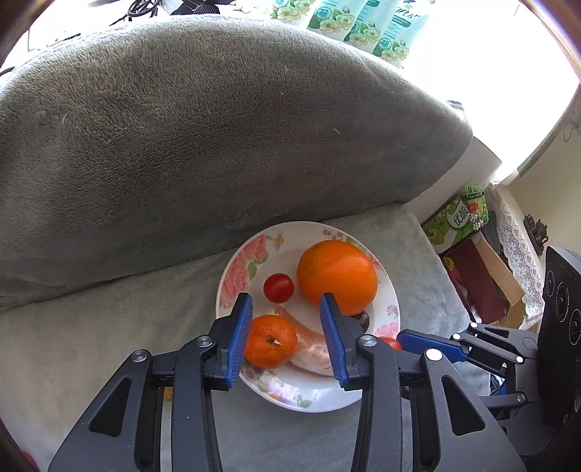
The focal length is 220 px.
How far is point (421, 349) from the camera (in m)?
0.131
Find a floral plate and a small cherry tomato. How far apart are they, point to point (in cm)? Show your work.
Floral plate: at (384, 301), depth ≈ 21.4 cm
Small cherry tomato: at (278, 287), depth ≈ 19.1 cm
Difference across the image ≈ 11.3 cm
Depth difference = 21.4 − 19.1 = 2.3 cm
Straight-line distance = √(difference across the image² + depth difference²) = √(11.3² + 2.3²) = 11.5 cm
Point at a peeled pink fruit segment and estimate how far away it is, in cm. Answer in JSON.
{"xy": [312, 348], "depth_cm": 16.3}
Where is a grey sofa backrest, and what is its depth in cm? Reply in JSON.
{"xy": [217, 127], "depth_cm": 9.6}
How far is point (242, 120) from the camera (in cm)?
10.1
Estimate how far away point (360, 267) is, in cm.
17.8
